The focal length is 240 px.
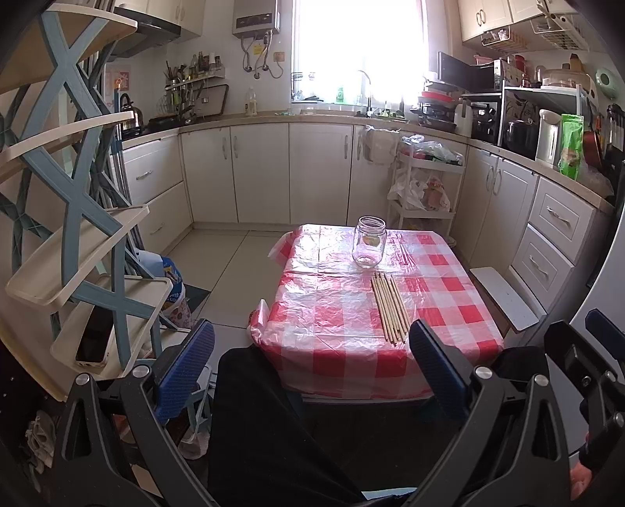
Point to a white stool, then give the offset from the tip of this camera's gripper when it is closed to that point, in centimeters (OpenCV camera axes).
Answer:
[504, 296], offset (77.8, 13.7, 59.4)

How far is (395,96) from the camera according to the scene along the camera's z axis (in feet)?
5.093

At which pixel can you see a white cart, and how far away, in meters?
(425, 194), 1.241 meters

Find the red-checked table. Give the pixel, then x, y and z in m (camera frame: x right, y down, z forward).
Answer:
(328, 312), at (0.036, 0.118, 0.476)

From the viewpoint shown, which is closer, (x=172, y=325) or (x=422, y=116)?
(x=172, y=325)

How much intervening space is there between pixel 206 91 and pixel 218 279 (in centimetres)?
150.8

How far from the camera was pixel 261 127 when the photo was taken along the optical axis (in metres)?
1.267

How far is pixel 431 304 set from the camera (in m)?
0.494

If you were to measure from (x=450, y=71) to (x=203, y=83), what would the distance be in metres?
1.892

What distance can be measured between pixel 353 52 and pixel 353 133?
94.1 cm

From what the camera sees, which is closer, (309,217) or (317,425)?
(317,425)

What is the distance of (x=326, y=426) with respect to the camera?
23.95 inches

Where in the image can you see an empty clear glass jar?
[369,246]

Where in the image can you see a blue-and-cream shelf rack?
(74, 218)

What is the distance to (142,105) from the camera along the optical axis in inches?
51.77

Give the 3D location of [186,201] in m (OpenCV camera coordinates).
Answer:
(-0.885, -0.373, 1.531)

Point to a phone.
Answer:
(93, 337)

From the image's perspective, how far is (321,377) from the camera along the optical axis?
396mm

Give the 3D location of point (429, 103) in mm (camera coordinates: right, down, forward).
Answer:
(817, -1027, 1265)

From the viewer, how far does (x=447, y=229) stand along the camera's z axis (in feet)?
4.281

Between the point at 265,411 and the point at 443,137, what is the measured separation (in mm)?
1553

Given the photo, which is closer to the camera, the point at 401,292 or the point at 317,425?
the point at 401,292

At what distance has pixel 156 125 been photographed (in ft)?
4.289
